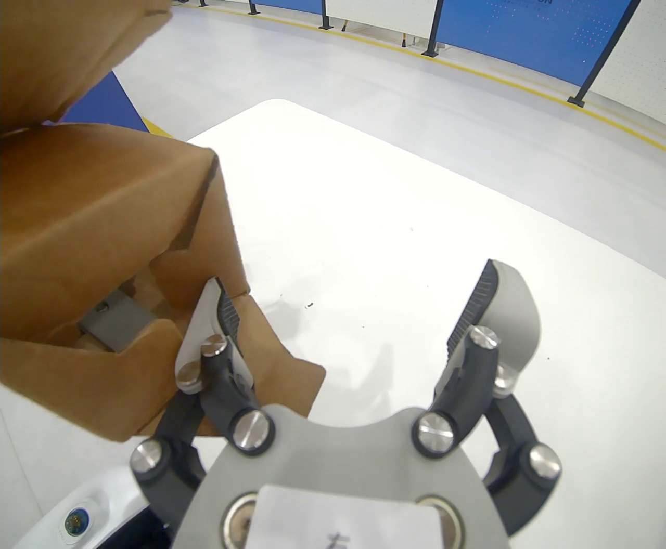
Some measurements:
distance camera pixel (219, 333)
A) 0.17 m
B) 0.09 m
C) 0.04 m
B)

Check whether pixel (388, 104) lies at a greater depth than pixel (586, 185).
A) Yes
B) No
A)

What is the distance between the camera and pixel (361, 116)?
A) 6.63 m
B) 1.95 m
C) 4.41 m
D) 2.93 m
B)

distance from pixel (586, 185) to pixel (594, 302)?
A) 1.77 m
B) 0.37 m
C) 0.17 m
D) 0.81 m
A)

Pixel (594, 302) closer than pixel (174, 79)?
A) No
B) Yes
B)

